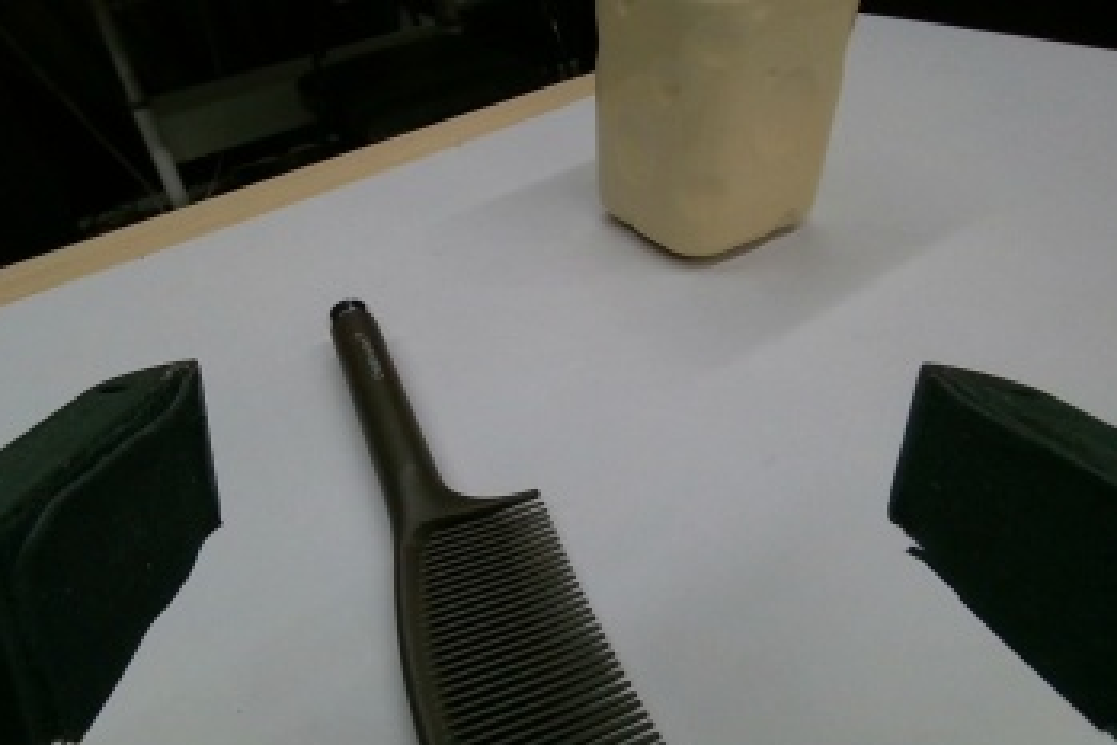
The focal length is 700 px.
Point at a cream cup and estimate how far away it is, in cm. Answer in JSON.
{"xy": [715, 123], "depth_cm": 26.5}
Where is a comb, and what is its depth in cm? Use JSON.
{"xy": [468, 541], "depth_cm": 20.0}
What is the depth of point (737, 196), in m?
0.288
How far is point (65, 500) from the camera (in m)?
0.065
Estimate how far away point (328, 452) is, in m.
0.240
